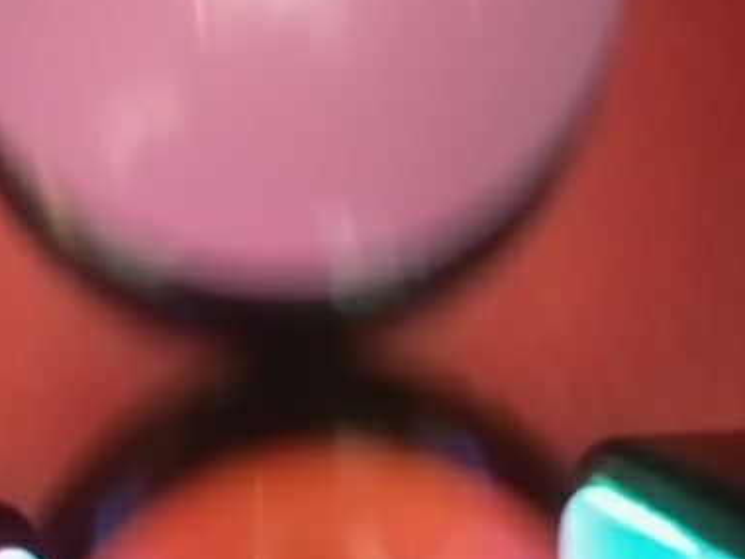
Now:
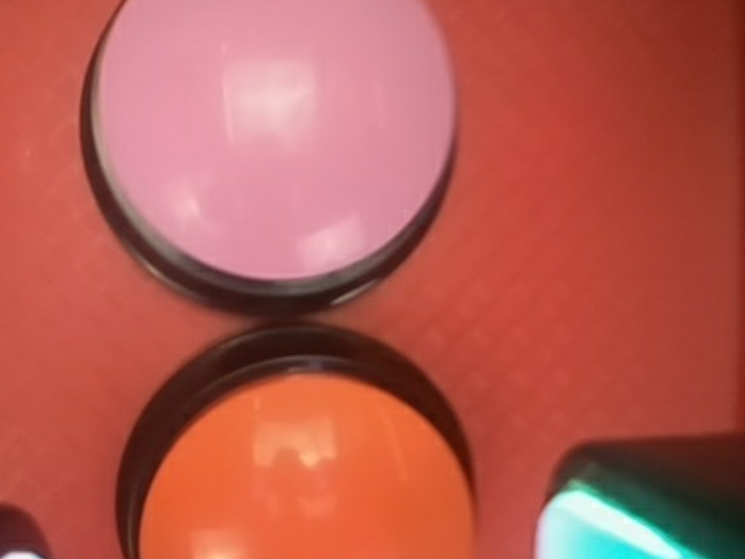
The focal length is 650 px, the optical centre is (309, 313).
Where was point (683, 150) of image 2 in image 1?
out of view
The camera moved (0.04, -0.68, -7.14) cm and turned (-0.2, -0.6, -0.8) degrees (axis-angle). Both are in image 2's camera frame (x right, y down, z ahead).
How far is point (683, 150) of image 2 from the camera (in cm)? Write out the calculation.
In image 1: out of view, so can't triangulate
Estimated depth ≈ 17.6 cm
